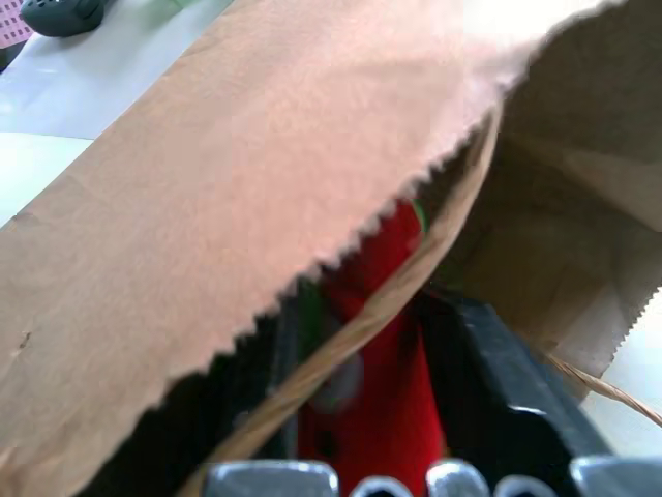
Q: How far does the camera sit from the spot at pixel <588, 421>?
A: 6.0 centimeters
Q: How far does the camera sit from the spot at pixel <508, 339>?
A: 6.5 centimeters
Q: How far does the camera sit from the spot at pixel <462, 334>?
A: 6.6 centimeters
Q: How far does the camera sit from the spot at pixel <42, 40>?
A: 40.2 centimeters
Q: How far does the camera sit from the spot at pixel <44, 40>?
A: 40.1 centimeters
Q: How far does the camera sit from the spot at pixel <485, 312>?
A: 7.1 centimeters
